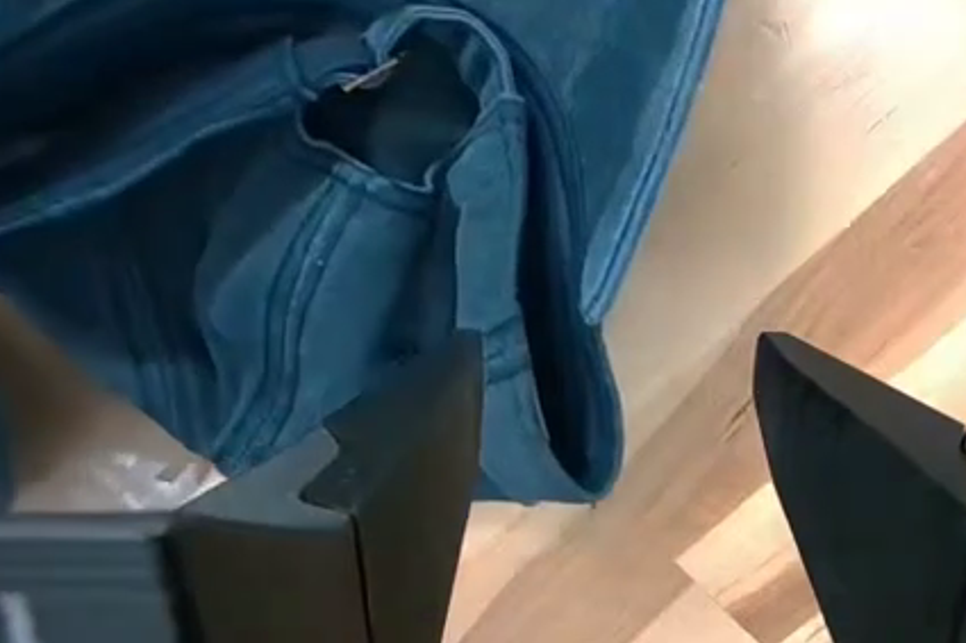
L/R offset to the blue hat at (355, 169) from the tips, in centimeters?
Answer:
6.3 cm to the left
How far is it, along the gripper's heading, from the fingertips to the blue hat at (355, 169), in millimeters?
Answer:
85 mm
